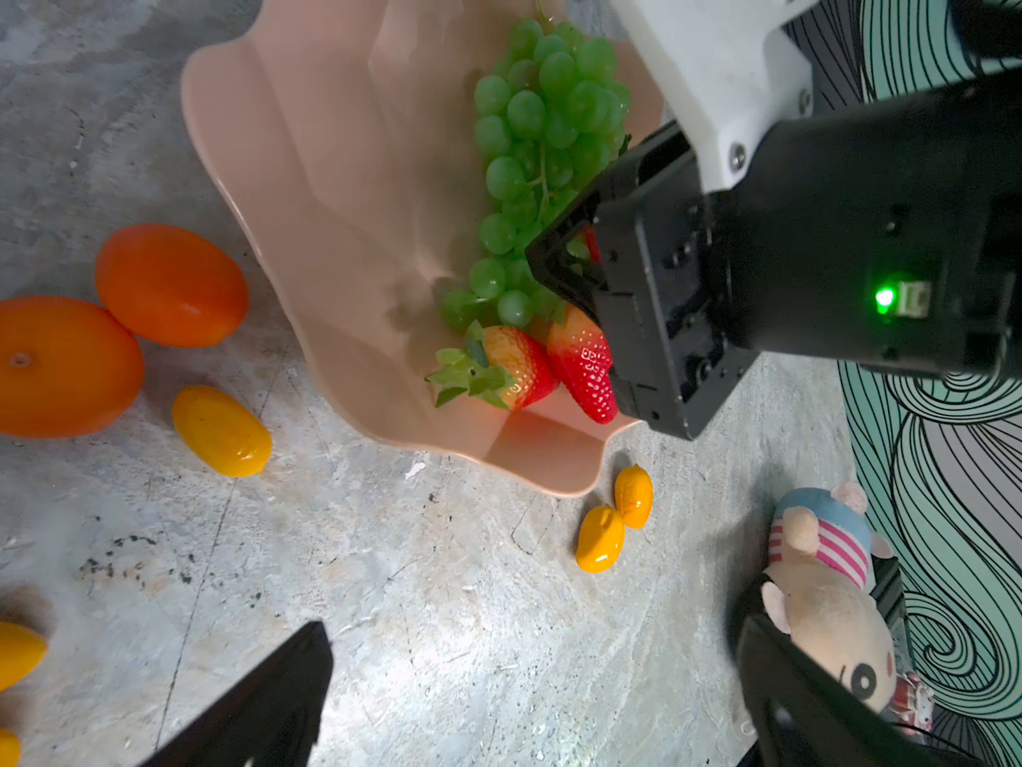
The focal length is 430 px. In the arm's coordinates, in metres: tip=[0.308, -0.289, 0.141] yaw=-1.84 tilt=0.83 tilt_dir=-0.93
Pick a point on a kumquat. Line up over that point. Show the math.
Kumquat: pixel (221, 432)
Going straight down, the gripper lands at: (374, 549)
Offset right in the picture ≈ -0.063 m
Offset up in the picture ≈ 0.048 m
Picture right, in the arm's axes = (cos(yaw), sin(yaw)) = (cos(-1.84), sin(-1.84)) = (-0.266, -0.964)
Picture up, in the arm's axes = (-sin(yaw), cos(yaw)) = (0.964, -0.266)
Move = offset right × picture right + offset up × picture up = -0.063 × (-0.266, -0.964) + 0.048 × (0.964, -0.266) = (0.063, 0.048) m
New position = tip + move = (0.308, -0.289) + (0.063, 0.048) = (0.371, -0.241) m
Length of the move = √(0.063² + 0.048²) = 0.079 m
Lined up already (within 0.02 m)? 0.079 ≥ 0.02, so no
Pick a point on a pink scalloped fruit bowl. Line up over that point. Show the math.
Pink scalloped fruit bowl: pixel (343, 167)
Going straight down, the gripper lands at: (374, 549)
Offset right in the picture ≈ -0.029 m
Offset up in the picture ≈ 0.157 m
Picture right, in the arm's axes = (cos(yaw), sin(yaw)) = (cos(-1.84), sin(-1.84)) = (-0.266, -0.964)
Picture up, in the arm's axes = (-sin(yaw), cos(yaw)) = (0.964, -0.266)
Move = offset right × picture right + offset up × picture up = -0.029 × (-0.266, -0.964) + 0.157 × (0.964, -0.266) = (0.159, -0.014) m
New position = tip + move = (0.308, -0.289) + (0.159, -0.014) = (0.467, -0.303) m
Length of the move = √(0.159² + (-0.014)²) = 0.160 m
Lined up already (within 0.02 m)? 0.160 ≥ 0.02, so no
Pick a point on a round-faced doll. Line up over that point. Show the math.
Round-faced doll: pixel (823, 583)
Going straight down, the gripper lands at: (374, 549)
Offset right in the picture ≈ 0.305 m
Offset up in the picture ≈ -0.045 m
Picture right, in the arm's axes = (cos(yaw), sin(yaw)) = (cos(-1.84), sin(-1.84)) = (-0.266, -0.964)
Picture up, in the arm's axes = (-sin(yaw), cos(yaw)) = (0.964, -0.266)
Move = offset right × picture right + offset up × picture up = 0.305 × (-0.266, -0.964) + (-0.045) × (0.964, -0.266) = (-0.125, -0.282) m
New position = tip + move = (0.308, -0.289) + (-0.125, -0.282) = (0.183, -0.571) m
Length of the move = √((-0.125)² + (-0.282)²) = 0.308 m
Lined up already (within 0.02 m)? 0.308 ≥ 0.02, so no
